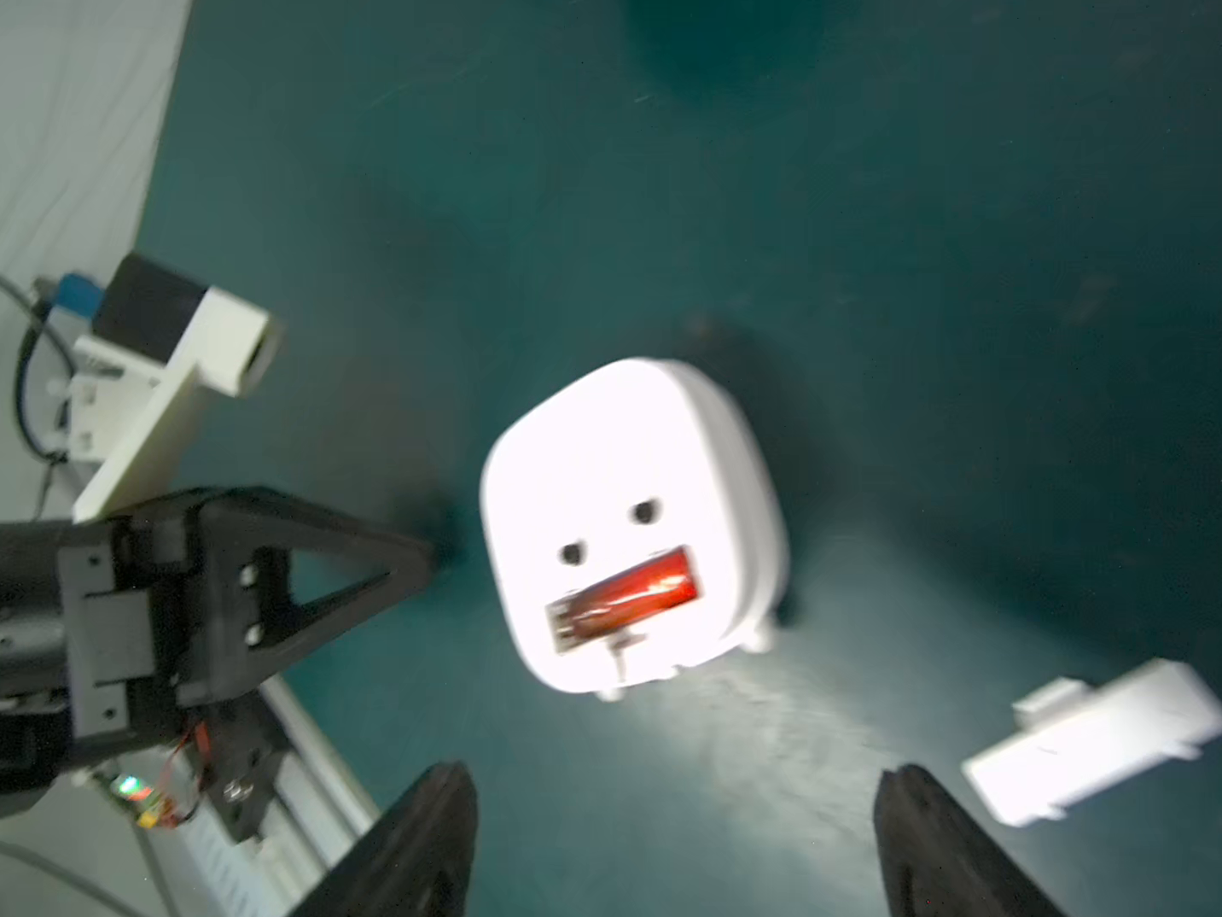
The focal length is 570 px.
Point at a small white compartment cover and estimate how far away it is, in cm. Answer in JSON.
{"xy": [1094, 743], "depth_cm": 15.1}
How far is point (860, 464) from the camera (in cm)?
18.3
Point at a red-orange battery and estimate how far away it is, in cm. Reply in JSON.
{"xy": [629, 602], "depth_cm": 17.6}
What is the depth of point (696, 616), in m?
0.166
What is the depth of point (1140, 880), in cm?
14.6
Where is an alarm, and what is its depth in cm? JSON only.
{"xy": [625, 470], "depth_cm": 17.8}
